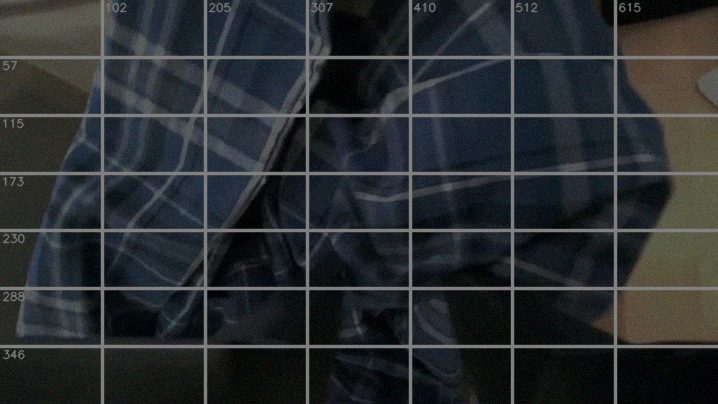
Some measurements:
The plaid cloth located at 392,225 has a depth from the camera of 9cm.
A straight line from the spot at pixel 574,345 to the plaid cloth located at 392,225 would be 5cm long.
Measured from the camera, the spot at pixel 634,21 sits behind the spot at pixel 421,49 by 17cm.
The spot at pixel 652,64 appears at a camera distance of 27cm.
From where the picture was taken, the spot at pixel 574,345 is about 6cm away.
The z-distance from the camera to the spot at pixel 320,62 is 10cm.
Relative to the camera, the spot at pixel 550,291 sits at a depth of 9cm.
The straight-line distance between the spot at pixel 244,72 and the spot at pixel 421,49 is 5cm.
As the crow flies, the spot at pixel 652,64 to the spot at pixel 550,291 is 27cm.
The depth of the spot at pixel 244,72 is 11cm.
